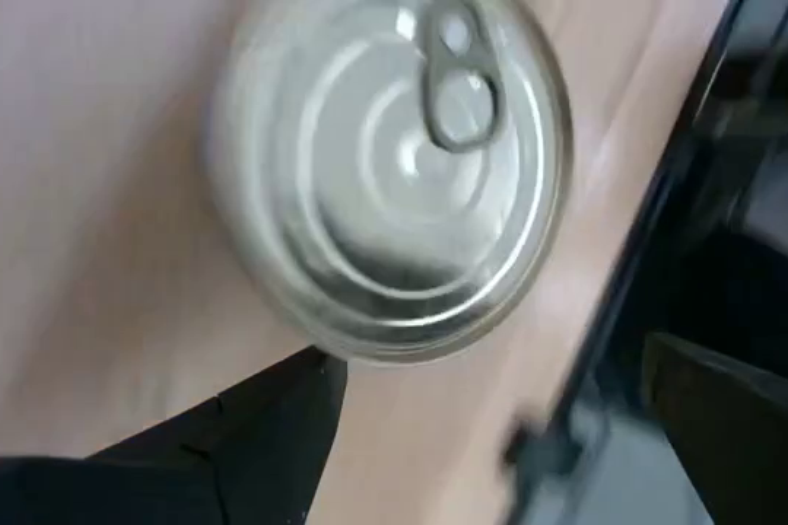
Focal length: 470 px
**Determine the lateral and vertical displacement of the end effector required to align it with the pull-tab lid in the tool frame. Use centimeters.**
left 2.6 / up 4.3

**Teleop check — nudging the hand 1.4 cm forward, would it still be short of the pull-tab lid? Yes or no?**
yes

